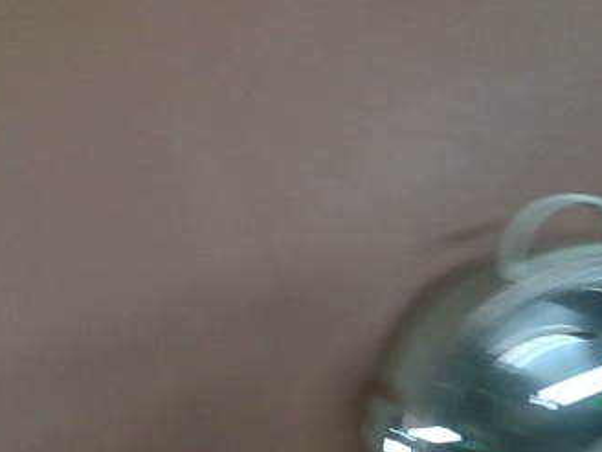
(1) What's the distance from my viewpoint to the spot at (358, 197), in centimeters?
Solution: 51.5 cm.
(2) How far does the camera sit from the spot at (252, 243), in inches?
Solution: 20.4 in.
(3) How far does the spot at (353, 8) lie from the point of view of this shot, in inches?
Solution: 20.2 in.
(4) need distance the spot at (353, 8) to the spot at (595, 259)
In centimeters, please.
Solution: 24.2 cm.
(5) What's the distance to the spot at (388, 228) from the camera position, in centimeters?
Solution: 51.5 cm.
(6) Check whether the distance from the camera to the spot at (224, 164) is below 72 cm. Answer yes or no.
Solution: Yes.
